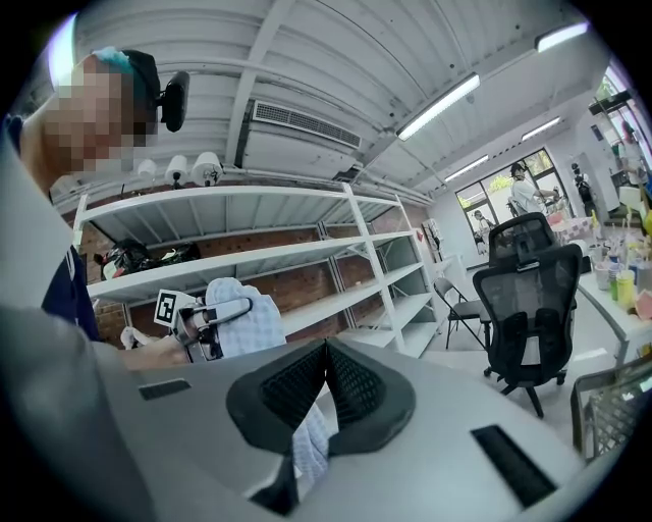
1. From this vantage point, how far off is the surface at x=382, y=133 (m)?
~1.34 m.
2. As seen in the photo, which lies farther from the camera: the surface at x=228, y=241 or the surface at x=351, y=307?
The surface at x=351, y=307.
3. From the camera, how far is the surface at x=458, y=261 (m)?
~3.43 m.
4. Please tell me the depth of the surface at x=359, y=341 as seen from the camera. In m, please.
~1.22 m.
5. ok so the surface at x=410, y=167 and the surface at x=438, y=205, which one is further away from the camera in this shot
The surface at x=438, y=205.
